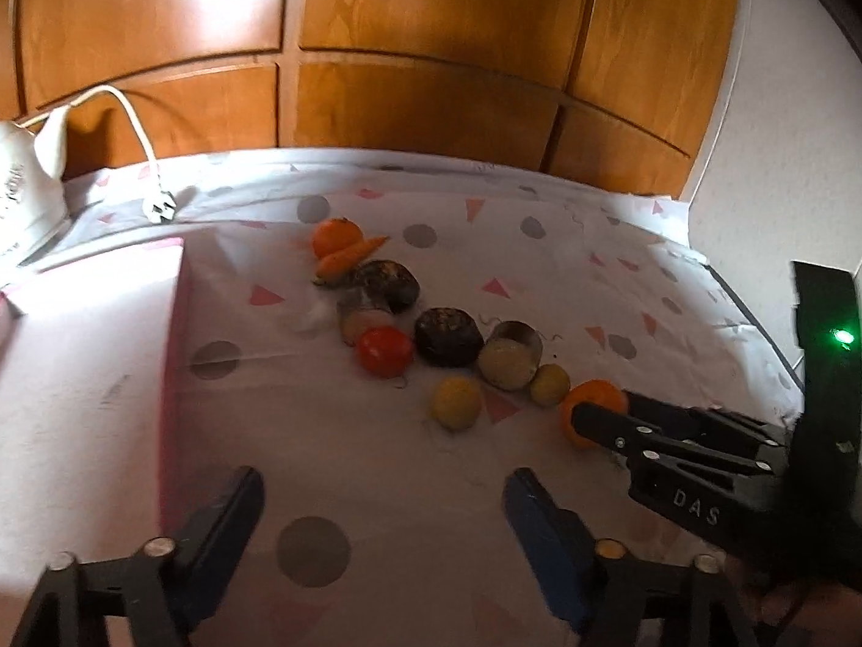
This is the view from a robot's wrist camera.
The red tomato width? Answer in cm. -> 3.0 cm
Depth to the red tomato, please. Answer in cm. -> 20.1 cm
